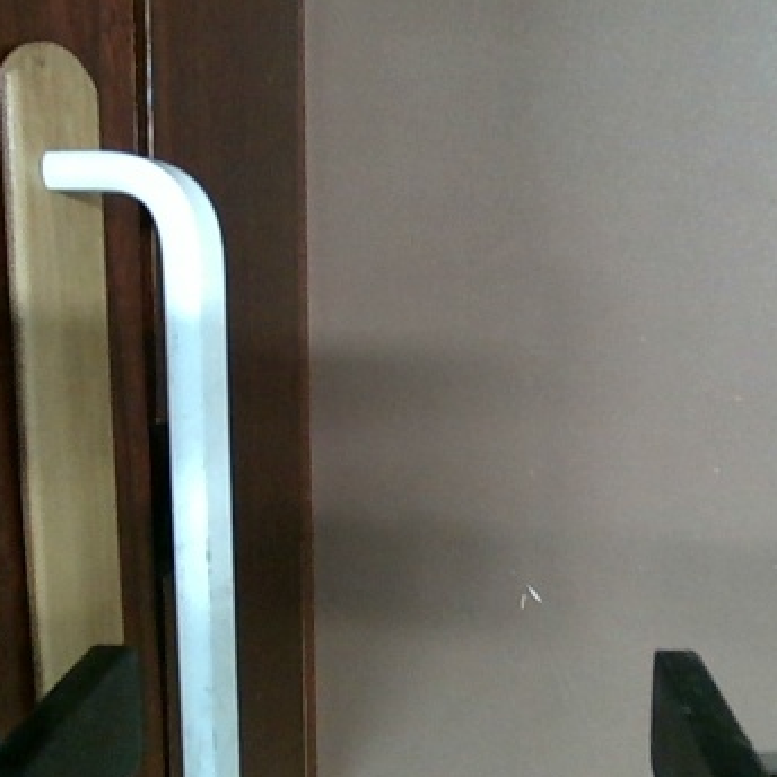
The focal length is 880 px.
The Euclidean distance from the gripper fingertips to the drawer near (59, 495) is 0.077 m.
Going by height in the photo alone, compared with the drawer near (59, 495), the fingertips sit lower.
